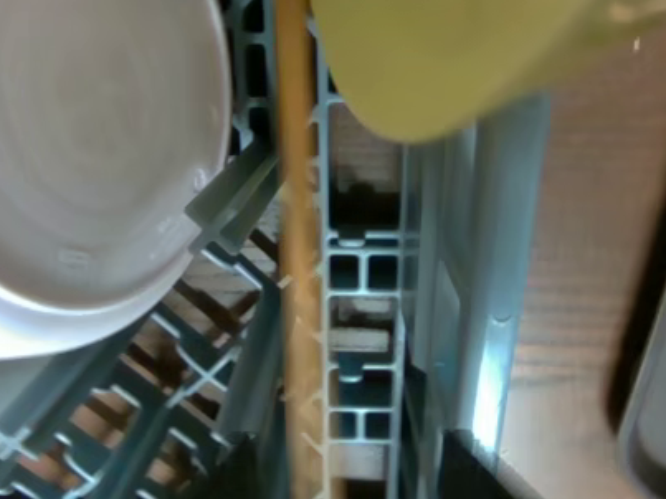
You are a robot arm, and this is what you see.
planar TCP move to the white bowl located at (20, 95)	left 4.7cm, then up 6.1cm
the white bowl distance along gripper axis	1.2cm
